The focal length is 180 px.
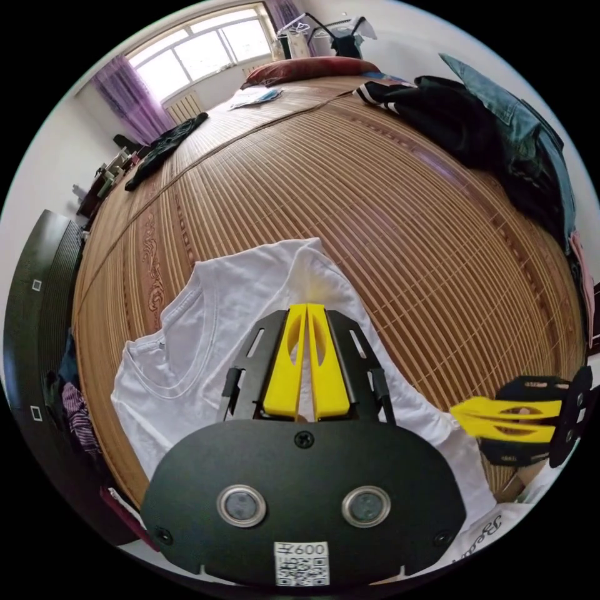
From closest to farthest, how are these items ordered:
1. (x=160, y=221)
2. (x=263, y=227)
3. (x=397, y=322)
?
(x=397, y=322), (x=263, y=227), (x=160, y=221)

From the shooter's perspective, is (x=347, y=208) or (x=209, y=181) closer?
(x=347, y=208)

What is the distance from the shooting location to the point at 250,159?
568mm

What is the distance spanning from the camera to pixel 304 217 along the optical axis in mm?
456

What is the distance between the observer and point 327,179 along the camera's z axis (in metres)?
0.476

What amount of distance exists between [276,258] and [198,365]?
0.355m

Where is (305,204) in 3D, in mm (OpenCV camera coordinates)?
(8, -298, 465)

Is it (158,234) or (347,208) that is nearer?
(347,208)

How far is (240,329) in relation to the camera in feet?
1.346

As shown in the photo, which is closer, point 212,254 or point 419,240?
point 419,240

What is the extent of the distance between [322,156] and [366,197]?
270 mm

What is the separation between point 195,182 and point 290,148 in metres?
0.458

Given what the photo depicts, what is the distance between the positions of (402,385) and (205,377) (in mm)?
483

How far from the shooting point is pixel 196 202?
56.0 centimetres

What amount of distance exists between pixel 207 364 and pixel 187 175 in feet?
3.025

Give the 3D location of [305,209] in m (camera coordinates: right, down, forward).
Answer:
(0.007, -0.281, 0.462)

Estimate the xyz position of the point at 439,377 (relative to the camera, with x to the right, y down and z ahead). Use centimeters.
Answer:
(31.8, 16.5, 31.4)

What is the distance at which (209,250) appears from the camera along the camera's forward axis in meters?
0.489

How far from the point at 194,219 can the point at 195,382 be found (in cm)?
56.6

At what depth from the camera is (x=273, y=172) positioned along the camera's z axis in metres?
0.522

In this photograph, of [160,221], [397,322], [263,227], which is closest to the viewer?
[397,322]

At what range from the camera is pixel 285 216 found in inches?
18.41

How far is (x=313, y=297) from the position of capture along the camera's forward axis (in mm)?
390
